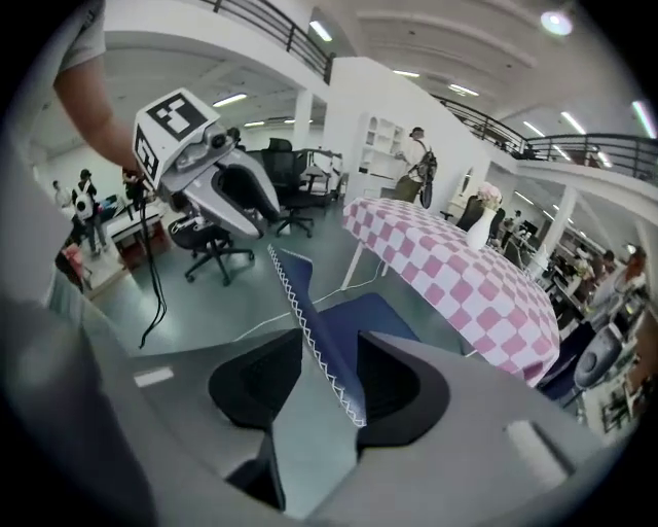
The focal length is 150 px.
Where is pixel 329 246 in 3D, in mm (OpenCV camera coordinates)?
(28, -134, 1849)

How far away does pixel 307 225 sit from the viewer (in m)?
2.208

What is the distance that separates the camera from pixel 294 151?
1.824 m

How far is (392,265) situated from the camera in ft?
2.411

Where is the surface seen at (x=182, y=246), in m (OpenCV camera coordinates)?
(-0.994, -0.077, 0.836)

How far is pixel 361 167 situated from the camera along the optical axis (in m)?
2.786

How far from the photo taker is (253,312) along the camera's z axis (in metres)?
0.981

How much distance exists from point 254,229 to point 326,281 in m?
1.211

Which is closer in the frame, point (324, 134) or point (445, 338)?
point (445, 338)

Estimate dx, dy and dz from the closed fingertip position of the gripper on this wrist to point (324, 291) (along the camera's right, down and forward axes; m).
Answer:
(-0.016, 0.226, 1.144)

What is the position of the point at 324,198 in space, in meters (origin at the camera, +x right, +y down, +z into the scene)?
(-0.051, -1.105, 2.768)

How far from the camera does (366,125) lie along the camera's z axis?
2.318 metres

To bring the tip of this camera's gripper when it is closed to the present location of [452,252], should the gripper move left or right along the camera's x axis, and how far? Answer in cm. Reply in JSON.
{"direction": "right", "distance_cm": 49.1}

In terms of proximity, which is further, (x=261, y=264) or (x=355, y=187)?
(x=355, y=187)

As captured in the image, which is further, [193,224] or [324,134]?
[324,134]

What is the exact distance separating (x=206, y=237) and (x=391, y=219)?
3.840 feet

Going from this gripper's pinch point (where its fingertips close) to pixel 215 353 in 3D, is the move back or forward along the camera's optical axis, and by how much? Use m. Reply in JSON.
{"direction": "back", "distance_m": 0.056}

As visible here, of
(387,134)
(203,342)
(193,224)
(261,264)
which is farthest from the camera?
(387,134)

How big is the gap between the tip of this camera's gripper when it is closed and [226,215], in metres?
0.149

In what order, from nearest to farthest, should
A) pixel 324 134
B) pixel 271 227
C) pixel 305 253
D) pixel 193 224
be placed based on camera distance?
pixel 193 224 < pixel 305 253 < pixel 271 227 < pixel 324 134

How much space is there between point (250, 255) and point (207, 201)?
4.700 ft

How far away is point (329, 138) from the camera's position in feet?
10.800

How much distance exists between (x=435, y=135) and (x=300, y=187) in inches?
112.15

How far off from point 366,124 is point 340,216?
1861 mm

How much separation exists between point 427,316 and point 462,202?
2.560 metres

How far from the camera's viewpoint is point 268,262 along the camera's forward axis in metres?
1.433

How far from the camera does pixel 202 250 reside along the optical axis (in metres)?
1.226
